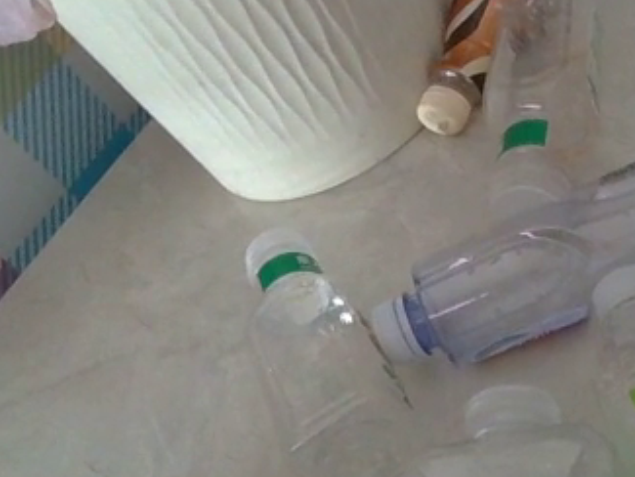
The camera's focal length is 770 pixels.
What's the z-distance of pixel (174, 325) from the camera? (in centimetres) roughly 51.9 centimetres
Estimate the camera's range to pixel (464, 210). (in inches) roughly 17.8 inches
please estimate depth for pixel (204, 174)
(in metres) roughly 0.623 metres
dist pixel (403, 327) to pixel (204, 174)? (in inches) roughly 12.0 inches
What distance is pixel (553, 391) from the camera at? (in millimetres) roughly 345 millimetres
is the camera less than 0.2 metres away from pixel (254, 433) no
